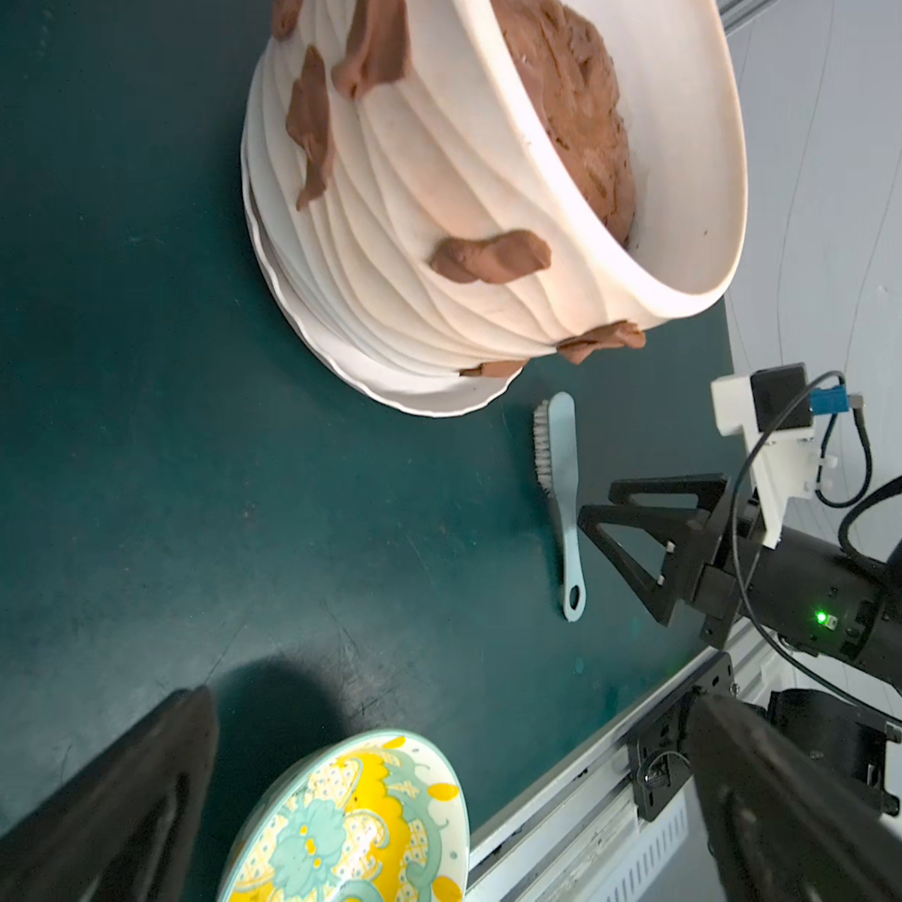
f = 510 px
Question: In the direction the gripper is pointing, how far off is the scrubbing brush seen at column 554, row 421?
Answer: Estimated 0.272 meters.

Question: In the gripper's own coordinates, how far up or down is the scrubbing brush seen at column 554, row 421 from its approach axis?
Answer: The gripper should go 0.067 meters down.

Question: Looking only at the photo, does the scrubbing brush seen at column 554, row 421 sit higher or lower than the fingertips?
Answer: The scrubbing brush seen at column 554, row 421 is higher in the photo.

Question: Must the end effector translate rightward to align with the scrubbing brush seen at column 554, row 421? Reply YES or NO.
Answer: YES

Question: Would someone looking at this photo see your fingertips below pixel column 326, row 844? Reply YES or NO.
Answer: NO.

